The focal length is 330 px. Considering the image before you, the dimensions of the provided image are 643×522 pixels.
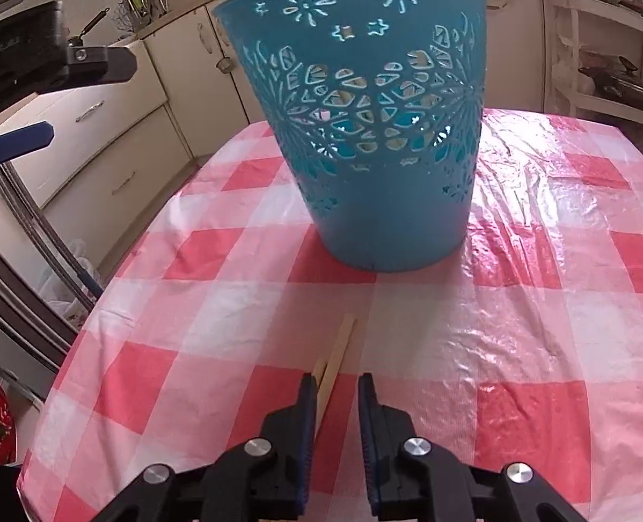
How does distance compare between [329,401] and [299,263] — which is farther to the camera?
[299,263]

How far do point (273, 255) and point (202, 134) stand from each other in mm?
1367

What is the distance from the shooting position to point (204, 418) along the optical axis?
0.15m

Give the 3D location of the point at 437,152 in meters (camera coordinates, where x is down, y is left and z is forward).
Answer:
(-0.048, -0.049, 0.132)

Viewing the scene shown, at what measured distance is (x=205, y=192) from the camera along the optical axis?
0.32 m

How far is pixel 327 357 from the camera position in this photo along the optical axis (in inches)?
6.18

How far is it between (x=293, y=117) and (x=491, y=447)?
0.16 m

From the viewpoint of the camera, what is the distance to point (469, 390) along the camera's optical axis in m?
0.12

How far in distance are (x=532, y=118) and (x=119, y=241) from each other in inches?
52.04

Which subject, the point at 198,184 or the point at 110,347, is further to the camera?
the point at 198,184

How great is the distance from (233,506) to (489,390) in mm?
116

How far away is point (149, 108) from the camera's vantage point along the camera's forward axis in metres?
1.15

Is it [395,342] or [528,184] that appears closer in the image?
[395,342]

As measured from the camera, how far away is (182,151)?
4.591ft

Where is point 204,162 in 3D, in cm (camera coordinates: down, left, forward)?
(-48.8, 56.4, 148.2)

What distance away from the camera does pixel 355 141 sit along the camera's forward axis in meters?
0.13

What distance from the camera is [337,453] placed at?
0.12m
